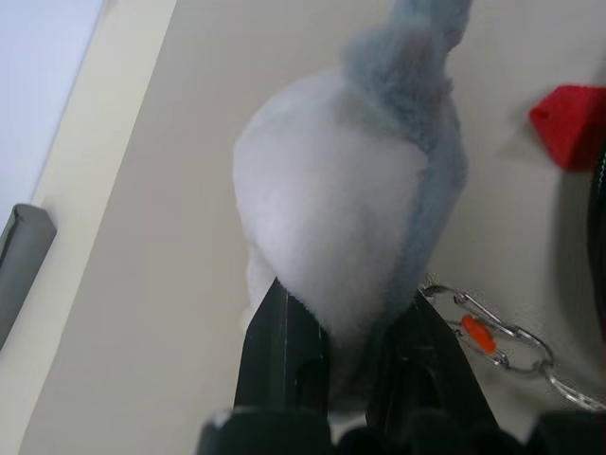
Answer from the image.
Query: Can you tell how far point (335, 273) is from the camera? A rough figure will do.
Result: about 64 millimetres
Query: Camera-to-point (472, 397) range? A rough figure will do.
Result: about 60 millimetres
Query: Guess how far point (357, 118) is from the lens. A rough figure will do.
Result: about 68 millimetres
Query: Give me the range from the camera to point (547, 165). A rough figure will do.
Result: about 121 millimetres
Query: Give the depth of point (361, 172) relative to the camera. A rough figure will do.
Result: about 66 millimetres
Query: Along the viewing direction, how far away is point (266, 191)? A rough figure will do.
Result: about 73 millimetres
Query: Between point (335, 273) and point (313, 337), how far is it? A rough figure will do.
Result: about 11 millimetres
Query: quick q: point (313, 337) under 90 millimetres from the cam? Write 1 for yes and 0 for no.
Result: 1
